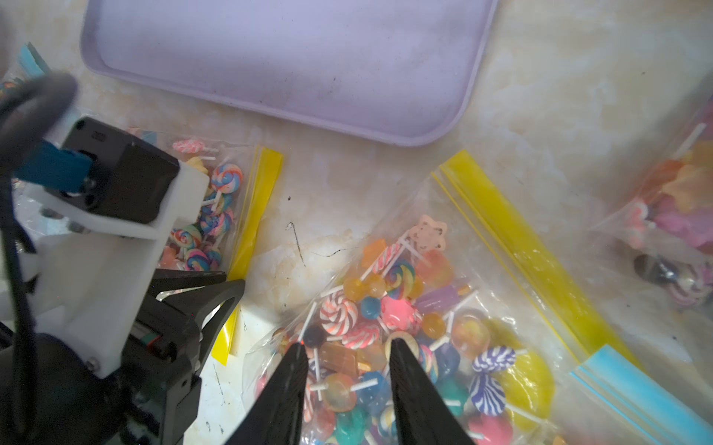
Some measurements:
Range to the blue connector at (x=54, y=169)? Answer: 90 mm
Check the photo: how much farther is the spot at (x=202, y=29) than the spot at (x=485, y=19)? Answer: 65 mm
Estimate depth: the spot at (x=572, y=302). Answer: 150 mm
distance the spot at (x=253, y=317) and the blue connector at (x=54, y=169) Answer: 159 mm
Figure out the depth difference between the spot at (x=253, y=317) and the closer spot at (x=396, y=328) Answer: 45 mm
How far from the camera would you say the spot at (x=537, y=321) is? Answer: 156 mm
